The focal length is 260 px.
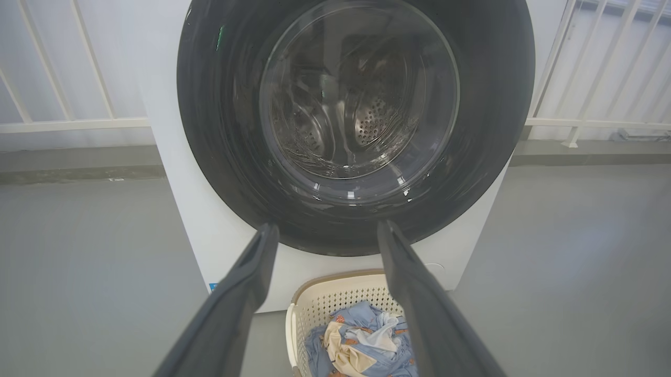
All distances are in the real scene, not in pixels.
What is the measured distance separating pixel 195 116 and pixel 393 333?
0.51 m

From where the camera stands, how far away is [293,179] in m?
0.43

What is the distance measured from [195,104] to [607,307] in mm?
990

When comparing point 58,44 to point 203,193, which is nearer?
point 203,193

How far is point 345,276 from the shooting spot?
1.756 ft

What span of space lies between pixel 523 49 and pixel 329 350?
1.820ft

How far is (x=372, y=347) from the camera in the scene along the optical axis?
45.1cm

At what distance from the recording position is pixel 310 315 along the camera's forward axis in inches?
20.97

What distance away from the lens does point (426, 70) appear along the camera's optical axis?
38.7 centimetres

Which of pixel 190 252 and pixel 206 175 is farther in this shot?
pixel 190 252

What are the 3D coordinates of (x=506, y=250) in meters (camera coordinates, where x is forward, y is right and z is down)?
(0.795, 0.535, 0.206)

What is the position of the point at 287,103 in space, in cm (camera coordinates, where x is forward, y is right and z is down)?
(39.2, -7.1, -12.1)

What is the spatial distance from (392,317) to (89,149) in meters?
1.47

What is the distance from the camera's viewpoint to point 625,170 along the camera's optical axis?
4.255 feet

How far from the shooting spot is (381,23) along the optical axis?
0.34 metres

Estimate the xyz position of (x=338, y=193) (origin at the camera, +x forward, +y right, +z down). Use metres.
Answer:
(0.466, 0.008, 0.017)

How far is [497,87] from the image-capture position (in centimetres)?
34.7

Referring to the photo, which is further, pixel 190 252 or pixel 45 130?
pixel 45 130

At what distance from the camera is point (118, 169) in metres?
1.08

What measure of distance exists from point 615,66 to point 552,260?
44.06 inches

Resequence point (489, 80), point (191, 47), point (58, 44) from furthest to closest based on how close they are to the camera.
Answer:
1. point (58, 44)
2. point (489, 80)
3. point (191, 47)

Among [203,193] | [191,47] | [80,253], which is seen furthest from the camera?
[80,253]

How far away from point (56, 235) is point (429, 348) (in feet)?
3.81
